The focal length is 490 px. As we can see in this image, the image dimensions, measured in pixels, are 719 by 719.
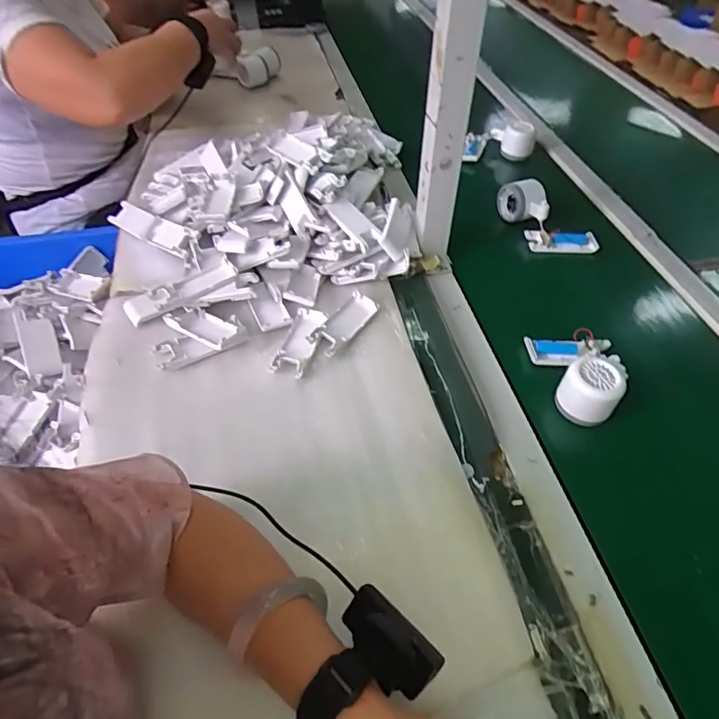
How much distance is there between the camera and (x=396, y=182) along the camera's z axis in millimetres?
887

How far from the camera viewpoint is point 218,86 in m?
1.075

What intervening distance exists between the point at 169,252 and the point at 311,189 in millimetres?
205

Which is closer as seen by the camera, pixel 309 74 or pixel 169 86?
pixel 169 86

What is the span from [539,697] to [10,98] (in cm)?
99.8

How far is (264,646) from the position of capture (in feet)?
1.006

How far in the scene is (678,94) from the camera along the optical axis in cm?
114.6

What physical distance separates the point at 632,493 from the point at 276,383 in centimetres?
60.3

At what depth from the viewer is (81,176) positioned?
2.919 feet

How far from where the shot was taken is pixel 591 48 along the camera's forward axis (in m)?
1.379

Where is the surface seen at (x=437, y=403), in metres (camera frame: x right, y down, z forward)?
(0.087, 0.049, 0.546)

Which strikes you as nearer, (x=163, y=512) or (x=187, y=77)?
(x=163, y=512)

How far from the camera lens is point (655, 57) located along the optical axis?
3.938 ft

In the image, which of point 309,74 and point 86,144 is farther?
point 309,74

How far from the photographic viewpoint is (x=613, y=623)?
0.393 meters

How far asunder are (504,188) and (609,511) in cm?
54.2

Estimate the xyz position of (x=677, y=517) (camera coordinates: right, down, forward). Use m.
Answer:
(0.479, 0.238, 0.733)

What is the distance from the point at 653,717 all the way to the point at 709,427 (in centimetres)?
50.1

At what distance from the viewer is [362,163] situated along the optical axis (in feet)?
2.559

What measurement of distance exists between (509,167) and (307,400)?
2.188 feet

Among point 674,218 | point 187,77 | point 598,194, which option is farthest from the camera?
point 674,218

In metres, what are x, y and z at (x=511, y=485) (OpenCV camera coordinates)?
(0.146, 0.120, 0.471)

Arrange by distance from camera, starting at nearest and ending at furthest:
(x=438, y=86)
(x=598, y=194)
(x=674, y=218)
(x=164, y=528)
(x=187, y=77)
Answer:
(x=164, y=528) → (x=438, y=86) → (x=187, y=77) → (x=598, y=194) → (x=674, y=218)
